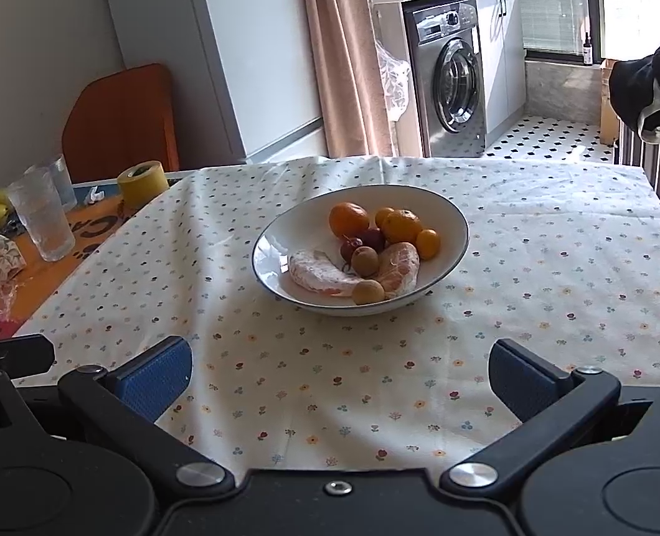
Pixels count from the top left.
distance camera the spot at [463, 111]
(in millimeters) Roughly 2025 millimeters.
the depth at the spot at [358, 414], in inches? Roughly 12.6 inches.
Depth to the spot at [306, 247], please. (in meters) Roughly 0.492 meters.
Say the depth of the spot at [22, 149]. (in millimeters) Roughly 1188 millimeters.
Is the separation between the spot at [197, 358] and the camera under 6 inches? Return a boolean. False
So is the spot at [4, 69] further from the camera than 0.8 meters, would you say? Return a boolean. True
